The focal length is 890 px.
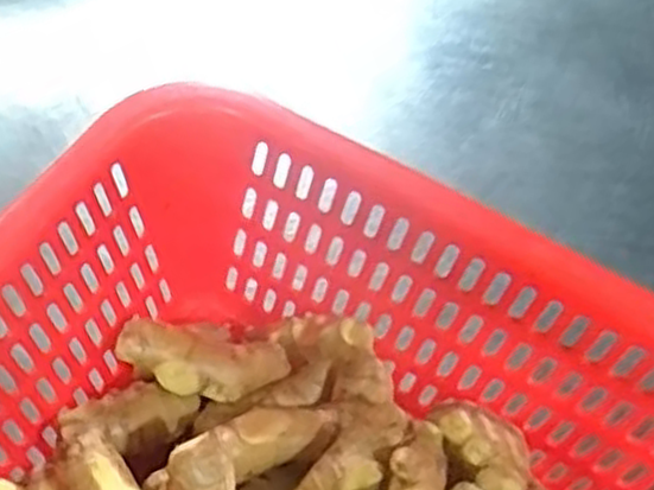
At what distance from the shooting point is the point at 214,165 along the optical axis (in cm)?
40.0

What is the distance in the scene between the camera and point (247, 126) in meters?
0.388

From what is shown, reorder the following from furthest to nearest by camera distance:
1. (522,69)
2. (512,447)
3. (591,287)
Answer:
1. (522,69)
2. (512,447)
3. (591,287)

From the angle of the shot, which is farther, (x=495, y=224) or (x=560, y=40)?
(x=560, y=40)

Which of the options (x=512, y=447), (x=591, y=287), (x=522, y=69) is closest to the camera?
(x=591, y=287)

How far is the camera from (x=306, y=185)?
0.397 metres

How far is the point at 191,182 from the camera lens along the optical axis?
15.93 inches

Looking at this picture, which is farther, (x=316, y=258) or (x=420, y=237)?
(x=316, y=258)

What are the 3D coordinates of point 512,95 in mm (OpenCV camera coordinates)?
(117, -95, 592)

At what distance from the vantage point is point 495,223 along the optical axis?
36.8cm

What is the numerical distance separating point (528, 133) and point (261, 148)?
24.0 cm

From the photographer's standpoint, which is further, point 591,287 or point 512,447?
point 512,447

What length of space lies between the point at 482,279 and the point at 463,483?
9.2 cm

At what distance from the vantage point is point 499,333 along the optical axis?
1.290 ft

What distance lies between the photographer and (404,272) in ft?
1.309

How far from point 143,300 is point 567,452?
21.5 cm

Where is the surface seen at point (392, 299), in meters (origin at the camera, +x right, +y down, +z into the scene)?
(0.029, 0.025, 0.413)

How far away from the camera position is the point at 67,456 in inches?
14.70

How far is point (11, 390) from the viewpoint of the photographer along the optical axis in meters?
0.370

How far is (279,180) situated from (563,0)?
13.00 inches

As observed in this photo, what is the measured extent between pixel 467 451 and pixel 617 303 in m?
0.094

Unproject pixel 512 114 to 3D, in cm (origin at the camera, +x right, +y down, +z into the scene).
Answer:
(11.5, -8.2, 58.3)

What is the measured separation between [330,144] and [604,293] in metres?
0.124
